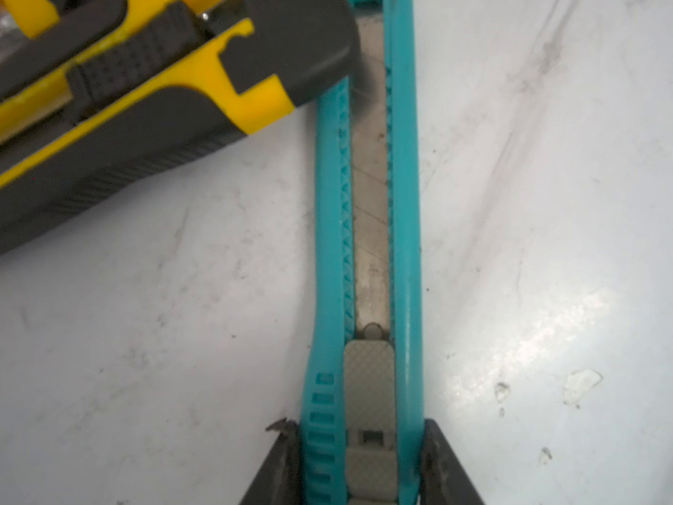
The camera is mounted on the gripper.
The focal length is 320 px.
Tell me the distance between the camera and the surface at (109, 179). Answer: Depth: 8.3 centimeters.
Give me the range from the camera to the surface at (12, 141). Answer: Around 9.2 centimeters.
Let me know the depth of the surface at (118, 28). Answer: Maybe 8.0 centimeters.
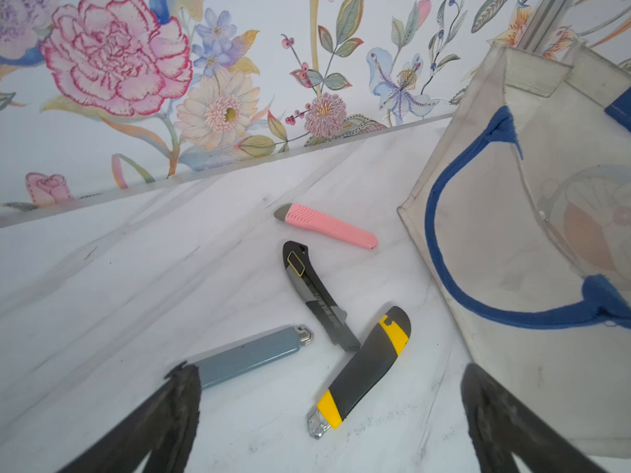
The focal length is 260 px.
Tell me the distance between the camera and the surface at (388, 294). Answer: Depth: 35.5 centimeters.
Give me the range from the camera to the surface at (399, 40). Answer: Around 46.1 centimeters.
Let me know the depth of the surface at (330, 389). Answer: Maybe 28.2 centimeters.
